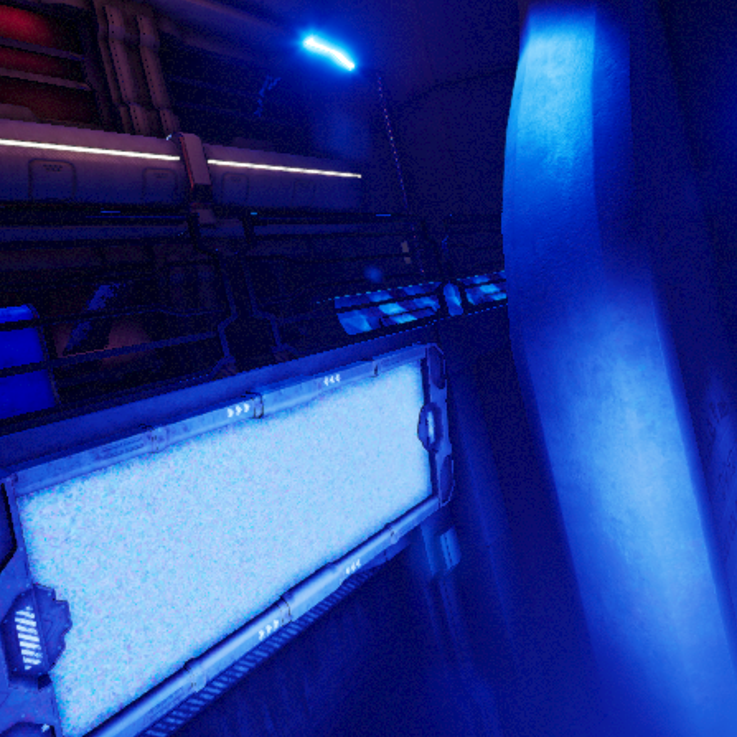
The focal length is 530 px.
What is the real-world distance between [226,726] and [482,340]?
174 inches

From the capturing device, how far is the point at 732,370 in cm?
931

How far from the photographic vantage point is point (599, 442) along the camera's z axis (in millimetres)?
5210

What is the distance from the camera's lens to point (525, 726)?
603 centimetres

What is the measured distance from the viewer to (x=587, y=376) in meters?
5.14

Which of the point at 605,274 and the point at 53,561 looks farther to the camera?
the point at 605,274

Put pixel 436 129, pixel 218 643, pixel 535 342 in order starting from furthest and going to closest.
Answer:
pixel 436 129 > pixel 535 342 > pixel 218 643

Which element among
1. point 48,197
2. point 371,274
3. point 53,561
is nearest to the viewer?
point 53,561

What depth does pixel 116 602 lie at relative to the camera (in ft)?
9.68

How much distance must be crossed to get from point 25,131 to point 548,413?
830 cm

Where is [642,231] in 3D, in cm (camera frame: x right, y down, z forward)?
(272, -136, 504)

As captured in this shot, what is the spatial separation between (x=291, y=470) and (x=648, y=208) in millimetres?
4475

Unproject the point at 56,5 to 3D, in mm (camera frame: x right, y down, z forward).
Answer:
(-5536, -6489, 9211)

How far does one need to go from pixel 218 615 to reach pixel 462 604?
372cm

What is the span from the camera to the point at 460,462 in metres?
5.83

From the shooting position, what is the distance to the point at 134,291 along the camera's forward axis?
9.93m

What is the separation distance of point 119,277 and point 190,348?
22.2 ft

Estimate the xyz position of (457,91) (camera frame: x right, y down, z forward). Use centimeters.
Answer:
(197, -609, 1111)

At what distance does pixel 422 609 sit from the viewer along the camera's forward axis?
5.94 metres

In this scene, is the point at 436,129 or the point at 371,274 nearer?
the point at 436,129

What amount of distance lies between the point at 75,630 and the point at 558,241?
502cm

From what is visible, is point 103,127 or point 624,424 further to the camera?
point 103,127

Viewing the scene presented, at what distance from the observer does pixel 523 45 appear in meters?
7.11
